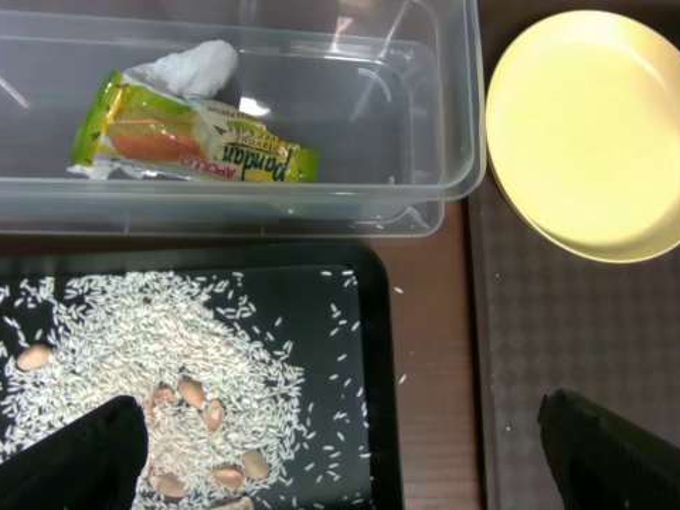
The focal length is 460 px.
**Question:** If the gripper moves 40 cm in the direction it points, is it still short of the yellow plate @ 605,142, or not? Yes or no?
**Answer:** no

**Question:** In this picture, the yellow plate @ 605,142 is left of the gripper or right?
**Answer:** It's right for the yellow plate @ 605,142.

